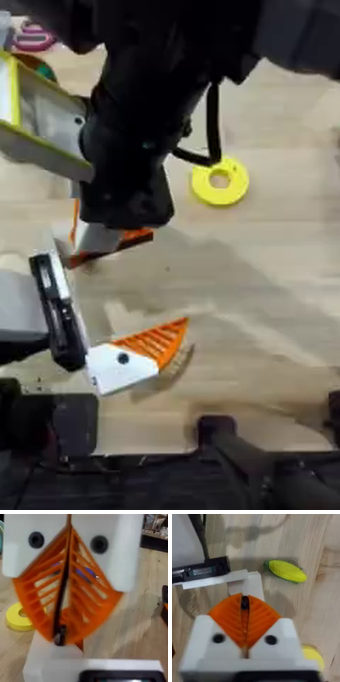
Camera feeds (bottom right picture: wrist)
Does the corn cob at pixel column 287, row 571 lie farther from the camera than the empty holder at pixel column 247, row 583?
yes

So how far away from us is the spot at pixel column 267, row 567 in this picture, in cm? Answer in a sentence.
In camera coordinates, the spot at pixel column 267, row 567 has a depth of 37.0 cm.

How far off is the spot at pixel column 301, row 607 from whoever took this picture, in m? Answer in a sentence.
The spot at pixel column 301, row 607 has a depth from the camera of 0.392 m.

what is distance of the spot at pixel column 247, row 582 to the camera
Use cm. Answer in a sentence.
Measured from the camera, the spot at pixel column 247, row 582 is 19.8 cm away.

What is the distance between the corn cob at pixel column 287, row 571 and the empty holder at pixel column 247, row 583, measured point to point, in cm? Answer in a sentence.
The estimated distance from the empty holder at pixel column 247, row 583 to the corn cob at pixel column 287, row 571 is 16.6 cm.

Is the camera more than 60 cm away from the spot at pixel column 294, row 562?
no

